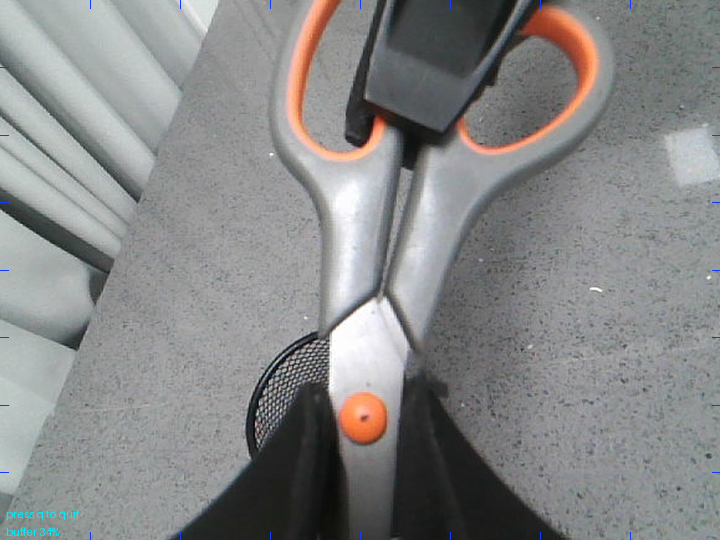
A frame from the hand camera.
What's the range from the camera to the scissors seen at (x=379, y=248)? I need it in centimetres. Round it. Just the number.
13
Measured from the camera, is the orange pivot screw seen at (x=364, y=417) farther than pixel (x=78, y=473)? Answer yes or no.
no
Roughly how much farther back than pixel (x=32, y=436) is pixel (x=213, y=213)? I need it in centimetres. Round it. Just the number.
9
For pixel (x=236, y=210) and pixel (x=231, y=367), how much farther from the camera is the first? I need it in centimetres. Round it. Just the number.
11
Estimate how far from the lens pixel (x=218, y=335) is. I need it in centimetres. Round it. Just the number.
51
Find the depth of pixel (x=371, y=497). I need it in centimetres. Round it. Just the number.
11
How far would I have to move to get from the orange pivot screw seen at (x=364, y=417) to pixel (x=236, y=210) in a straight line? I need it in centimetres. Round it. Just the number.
51
